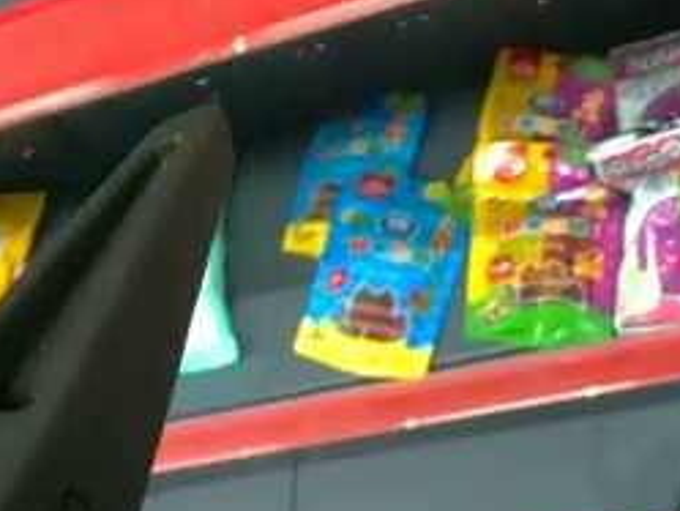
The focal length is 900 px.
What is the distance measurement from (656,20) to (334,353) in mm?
377

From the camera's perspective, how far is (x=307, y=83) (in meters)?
0.808

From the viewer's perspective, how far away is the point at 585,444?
0.965 m

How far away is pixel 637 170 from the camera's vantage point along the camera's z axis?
612 mm

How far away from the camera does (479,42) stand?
0.752m

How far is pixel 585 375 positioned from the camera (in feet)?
2.050

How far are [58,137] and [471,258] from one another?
43.4 centimetres

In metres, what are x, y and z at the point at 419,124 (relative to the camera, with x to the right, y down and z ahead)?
(0.068, -0.108, 0.753)

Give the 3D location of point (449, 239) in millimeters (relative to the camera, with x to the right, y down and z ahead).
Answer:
(85, -12, 689)

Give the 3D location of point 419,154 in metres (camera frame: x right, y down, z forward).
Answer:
(0.068, -0.083, 0.748)

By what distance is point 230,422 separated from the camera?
29.25 inches

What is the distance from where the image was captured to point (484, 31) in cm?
74.3

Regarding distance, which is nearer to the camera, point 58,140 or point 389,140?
point 389,140

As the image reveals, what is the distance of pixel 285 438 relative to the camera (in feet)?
2.435

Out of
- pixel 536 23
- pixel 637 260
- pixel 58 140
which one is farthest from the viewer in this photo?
pixel 58 140

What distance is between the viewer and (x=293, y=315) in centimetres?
74.9

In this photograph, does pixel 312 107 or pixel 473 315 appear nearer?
pixel 473 315

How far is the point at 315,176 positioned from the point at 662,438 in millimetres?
470

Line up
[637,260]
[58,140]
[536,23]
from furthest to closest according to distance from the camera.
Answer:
[58,140], [536,23], [637,260]

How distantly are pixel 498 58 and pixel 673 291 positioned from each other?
26.4 cm

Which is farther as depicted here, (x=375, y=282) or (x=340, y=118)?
(x=340, y=118)

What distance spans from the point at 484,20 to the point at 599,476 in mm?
503

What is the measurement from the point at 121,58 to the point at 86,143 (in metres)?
0.572
